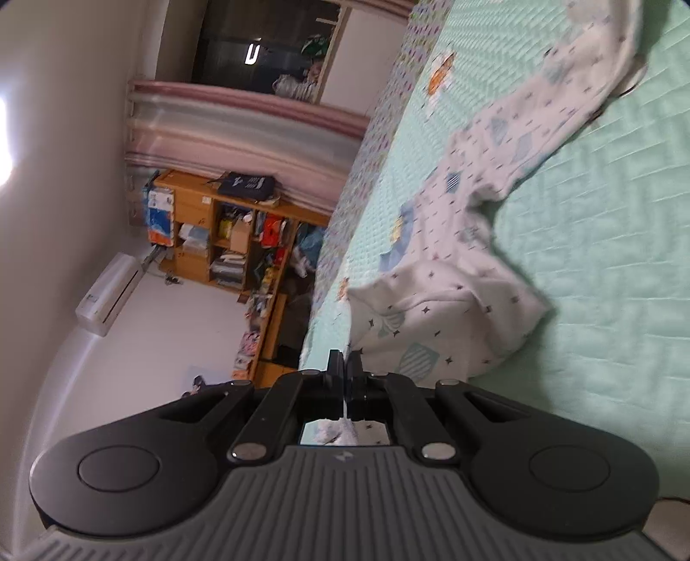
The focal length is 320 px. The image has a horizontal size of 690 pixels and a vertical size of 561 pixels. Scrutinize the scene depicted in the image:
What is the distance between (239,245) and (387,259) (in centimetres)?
221.5

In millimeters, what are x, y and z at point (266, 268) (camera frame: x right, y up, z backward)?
(-664, 117, -2646)

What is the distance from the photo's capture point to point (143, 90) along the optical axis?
6.206 feet

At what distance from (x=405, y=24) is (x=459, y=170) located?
2134 millimetres

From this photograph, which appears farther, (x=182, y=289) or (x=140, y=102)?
(x=182, y=289)

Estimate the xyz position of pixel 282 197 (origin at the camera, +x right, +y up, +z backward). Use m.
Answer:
(-0.506, 0.670, -2.469)

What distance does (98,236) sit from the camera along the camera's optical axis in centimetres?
220.9

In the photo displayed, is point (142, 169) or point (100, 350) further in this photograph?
point (142, 169)

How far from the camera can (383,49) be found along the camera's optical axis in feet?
6.050

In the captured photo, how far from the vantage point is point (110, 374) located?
183.6 centimetres

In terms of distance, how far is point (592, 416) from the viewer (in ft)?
0.362

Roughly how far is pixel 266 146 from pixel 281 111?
29.7 centimetres

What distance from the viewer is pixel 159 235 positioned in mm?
2460

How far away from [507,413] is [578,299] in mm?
117

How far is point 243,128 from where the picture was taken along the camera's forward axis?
7.191 ft

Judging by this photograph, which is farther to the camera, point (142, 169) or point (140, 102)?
point (142, 169)

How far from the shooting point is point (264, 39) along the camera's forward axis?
7.616 ft

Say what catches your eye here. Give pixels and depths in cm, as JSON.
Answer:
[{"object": "wooden shelf", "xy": [224, 233], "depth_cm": 256.1}, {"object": "bed", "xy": [603, 259], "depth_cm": 12.8}]
